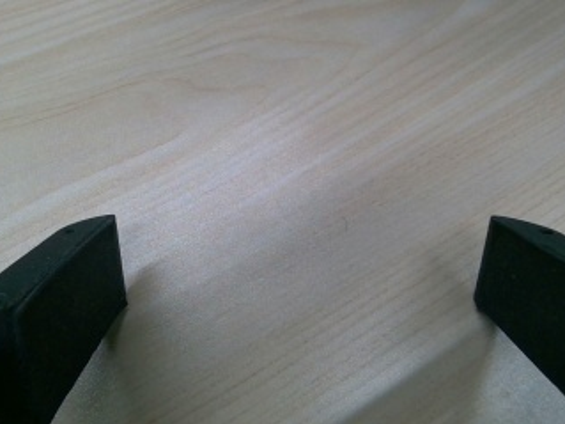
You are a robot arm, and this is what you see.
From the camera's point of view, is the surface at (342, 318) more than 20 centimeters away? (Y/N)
N.
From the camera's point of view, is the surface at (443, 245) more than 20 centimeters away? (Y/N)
N.
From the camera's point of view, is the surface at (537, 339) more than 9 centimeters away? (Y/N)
N.
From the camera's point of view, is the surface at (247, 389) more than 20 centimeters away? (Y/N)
N.
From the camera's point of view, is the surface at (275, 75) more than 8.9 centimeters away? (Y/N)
Y.
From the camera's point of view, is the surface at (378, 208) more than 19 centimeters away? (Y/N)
N.
